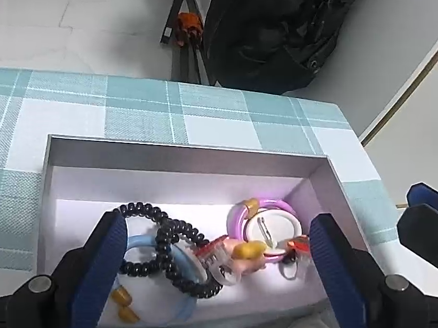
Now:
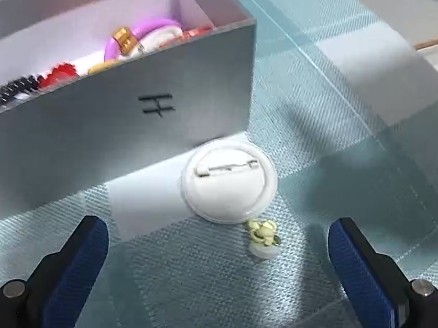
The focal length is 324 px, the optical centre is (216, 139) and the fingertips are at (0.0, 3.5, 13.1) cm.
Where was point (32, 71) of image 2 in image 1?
[160, 202]
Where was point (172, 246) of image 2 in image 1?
out of view
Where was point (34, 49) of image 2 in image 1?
[173, 186]
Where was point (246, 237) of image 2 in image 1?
out of view
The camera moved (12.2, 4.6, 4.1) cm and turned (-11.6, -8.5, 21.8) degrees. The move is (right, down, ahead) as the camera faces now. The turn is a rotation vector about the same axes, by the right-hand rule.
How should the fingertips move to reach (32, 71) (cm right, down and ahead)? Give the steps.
Match in image 1: (160, 202)
Lens distortion: too large to triangulate
Estimated depth ≈ 17.9 cm
Right of the camera ≈ -11.8 cm
Down from the camera ≈ -4.3 cm
Offset = (right, down, depth) - fingertips = (-11.8, -4.3, 17.9) - (0.0, 3.5, 13.1) = (-11.8, -7.8, 4.8) cm
If I closed now, would that point be between the fingertips? no
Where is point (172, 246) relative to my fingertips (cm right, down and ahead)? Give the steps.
Match in image 1: out of view, so can't triangulate
Estimated depth ≈ 12.6 cm
Right of the camera ≈ -1.8 cm
Down from the camera ≈ 4.4 cm
Offset = (right, down, depth) - fingertips = (-1.8, 4.4, 12.6) - (0.0, 3.5, 13.1) = (-1.8, 0.9, -0.5) cm
If I closed now, would that point be between the fingertips? yes
